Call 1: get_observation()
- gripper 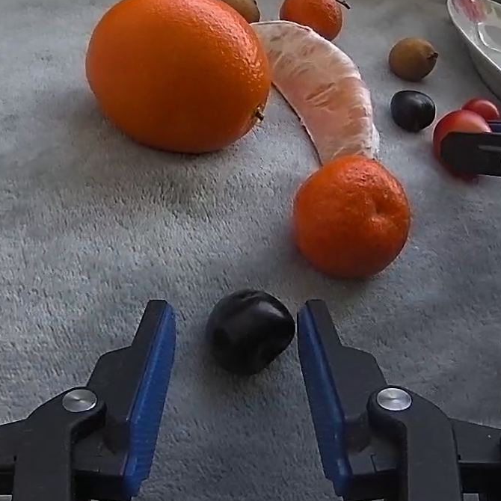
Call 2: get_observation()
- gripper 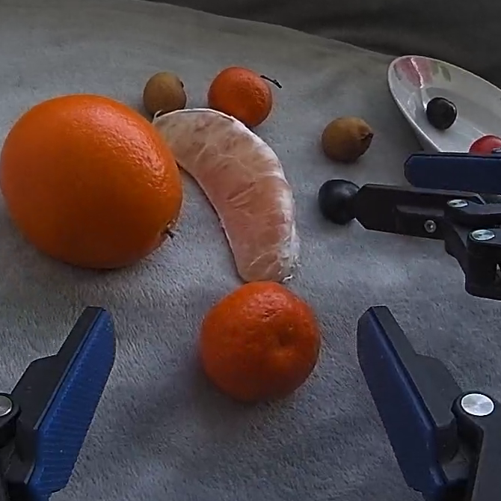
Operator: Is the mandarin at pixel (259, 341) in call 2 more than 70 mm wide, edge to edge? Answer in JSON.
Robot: {"answer": false}
